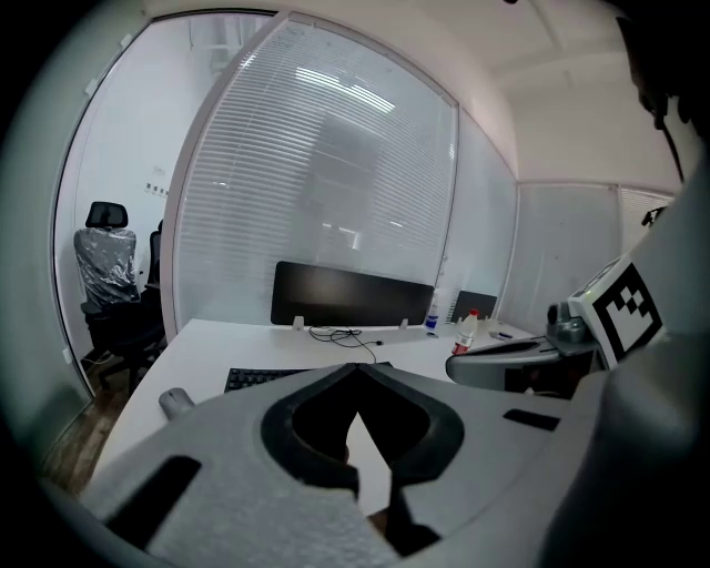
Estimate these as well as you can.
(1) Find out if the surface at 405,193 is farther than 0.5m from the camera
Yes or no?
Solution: yes
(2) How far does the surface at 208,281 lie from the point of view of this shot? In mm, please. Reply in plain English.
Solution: The estimated depth of the surface at 208,281 from the camera is 481mm.
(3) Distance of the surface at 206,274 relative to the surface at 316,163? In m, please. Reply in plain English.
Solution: Going straight from the surface at 316,163 to the surface at 206,274 covers 0.575m.
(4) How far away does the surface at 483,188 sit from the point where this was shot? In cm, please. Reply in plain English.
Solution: Seen from the camera, the surface at 483,188 lies at a depth of 100.8cm.
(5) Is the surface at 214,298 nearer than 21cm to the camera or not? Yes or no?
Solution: no
